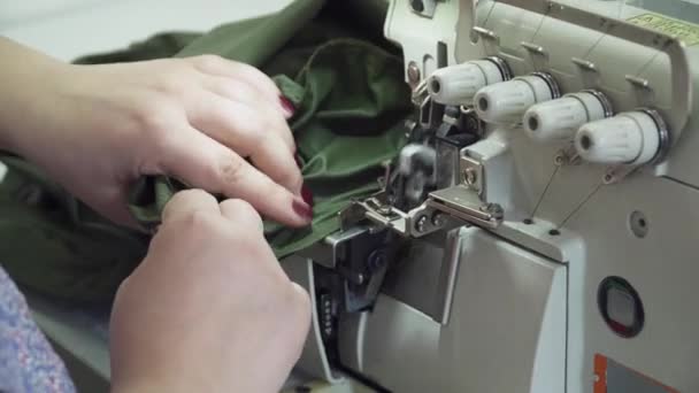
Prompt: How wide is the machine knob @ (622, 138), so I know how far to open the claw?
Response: Around 22 millimetres

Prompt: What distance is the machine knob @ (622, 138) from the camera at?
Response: Around 693 millimetres

